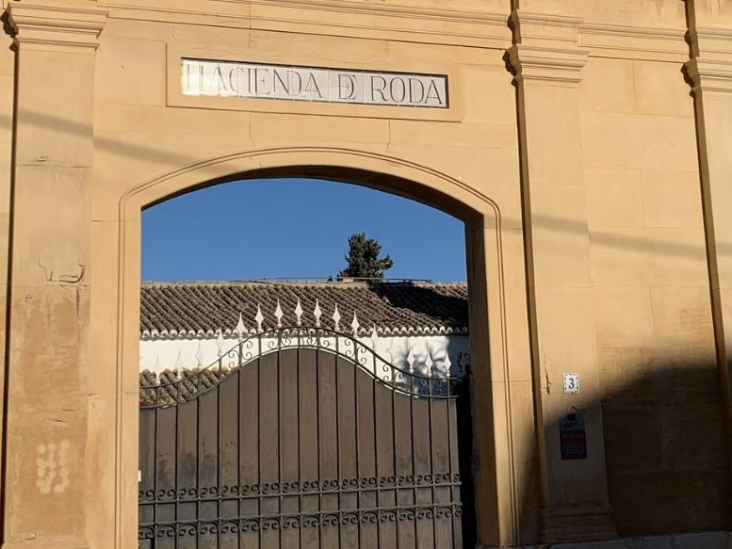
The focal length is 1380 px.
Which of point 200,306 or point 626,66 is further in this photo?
point 200,306

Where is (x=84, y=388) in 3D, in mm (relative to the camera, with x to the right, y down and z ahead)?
(-1788, 713, 9046)

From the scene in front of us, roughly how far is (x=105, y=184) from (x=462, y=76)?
281cm

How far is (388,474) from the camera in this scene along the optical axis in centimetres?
1057

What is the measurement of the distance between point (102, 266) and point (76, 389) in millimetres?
829

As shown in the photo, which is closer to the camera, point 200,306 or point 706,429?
point 706,429

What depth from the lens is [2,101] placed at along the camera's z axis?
9240 millimetres

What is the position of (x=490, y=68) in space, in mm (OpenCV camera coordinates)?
(954, -1584, 10473)

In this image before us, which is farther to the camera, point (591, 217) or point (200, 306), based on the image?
point (200, 306)

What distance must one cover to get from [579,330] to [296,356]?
2.13 metres

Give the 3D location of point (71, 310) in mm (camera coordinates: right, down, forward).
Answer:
(-1886, 218, 9067)

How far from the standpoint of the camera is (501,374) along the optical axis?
1013 cm

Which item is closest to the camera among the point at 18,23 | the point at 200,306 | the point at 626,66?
the point at 18,23

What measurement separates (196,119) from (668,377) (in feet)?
13.4

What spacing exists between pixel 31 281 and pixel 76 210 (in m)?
0.54

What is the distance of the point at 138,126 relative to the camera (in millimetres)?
9537

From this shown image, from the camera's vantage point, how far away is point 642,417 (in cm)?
1043

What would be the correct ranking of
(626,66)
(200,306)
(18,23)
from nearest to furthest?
(18,23), (626,66), (200,306)

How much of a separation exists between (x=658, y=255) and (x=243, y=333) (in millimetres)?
3266

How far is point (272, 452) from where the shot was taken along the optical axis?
10.4 meters

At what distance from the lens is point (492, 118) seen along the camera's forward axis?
10417mm

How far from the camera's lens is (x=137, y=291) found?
9.55 meters

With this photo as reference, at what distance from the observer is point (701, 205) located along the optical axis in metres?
10.9
